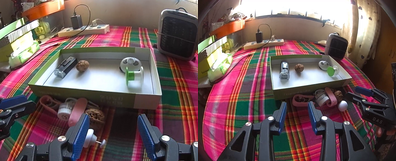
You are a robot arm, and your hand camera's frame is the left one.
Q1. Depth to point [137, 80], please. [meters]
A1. Point [137, 80] sits about 0.209 meters away.

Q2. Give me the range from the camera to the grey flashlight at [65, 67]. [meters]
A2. 0.253 meters.

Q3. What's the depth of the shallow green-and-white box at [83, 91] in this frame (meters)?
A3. It's 0.164 meters away.

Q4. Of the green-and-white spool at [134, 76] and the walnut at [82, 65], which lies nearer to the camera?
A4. Pretty sure it's the green-and-white spool.

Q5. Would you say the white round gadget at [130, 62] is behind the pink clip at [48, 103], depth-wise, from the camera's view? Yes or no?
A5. Yes

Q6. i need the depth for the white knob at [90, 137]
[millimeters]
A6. 123 millimeters or so.

